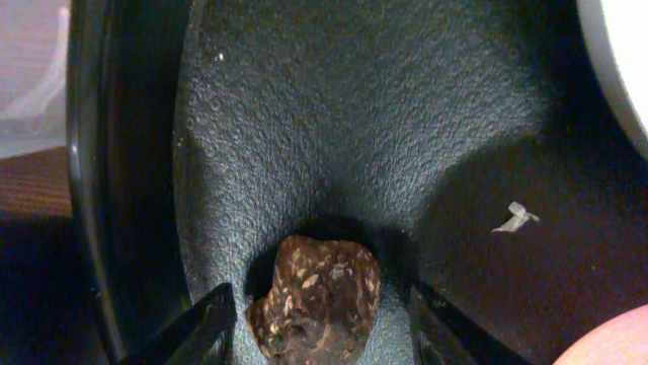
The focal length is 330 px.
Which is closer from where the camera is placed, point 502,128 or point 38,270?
point 502,128

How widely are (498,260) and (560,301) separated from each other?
23mm

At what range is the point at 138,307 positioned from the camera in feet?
0.294

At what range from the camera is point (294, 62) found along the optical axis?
9.1cm

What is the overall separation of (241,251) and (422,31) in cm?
8.2

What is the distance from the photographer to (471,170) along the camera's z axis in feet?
0.303

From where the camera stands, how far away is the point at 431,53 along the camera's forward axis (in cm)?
8.8

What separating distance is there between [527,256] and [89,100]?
12.3cm

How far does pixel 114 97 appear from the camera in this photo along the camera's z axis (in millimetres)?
80

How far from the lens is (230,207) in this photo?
0.100 meters

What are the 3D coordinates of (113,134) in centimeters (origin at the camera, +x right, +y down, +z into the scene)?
(-5.2, -1.2, 8.1)

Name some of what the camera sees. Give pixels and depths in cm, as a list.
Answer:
- small white scrap (516, 215): 9.4 cm

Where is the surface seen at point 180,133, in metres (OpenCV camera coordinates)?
(-0.042, -0.014, 0.095)

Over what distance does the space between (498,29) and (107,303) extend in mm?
124

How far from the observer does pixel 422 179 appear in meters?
0.094

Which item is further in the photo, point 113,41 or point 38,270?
point 38,270

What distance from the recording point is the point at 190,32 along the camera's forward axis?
0.294 ft

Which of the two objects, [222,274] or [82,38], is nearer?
[82,38]
